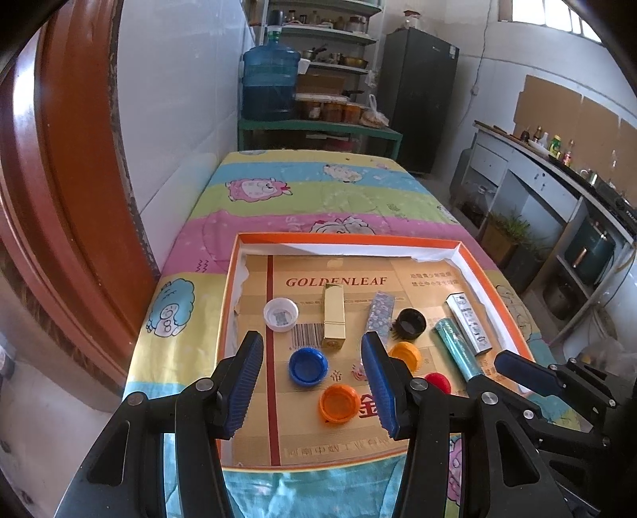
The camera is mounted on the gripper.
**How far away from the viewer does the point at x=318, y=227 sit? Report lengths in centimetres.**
33.7 centimetres

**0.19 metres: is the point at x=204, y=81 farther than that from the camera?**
yes

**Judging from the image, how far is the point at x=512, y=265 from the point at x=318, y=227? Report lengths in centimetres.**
132.1 centimetres

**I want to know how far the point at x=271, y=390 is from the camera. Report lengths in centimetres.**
17.4 centimetres

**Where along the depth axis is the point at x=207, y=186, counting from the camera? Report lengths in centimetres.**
43.6 centimetres

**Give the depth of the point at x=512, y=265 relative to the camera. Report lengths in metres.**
1.052 metres

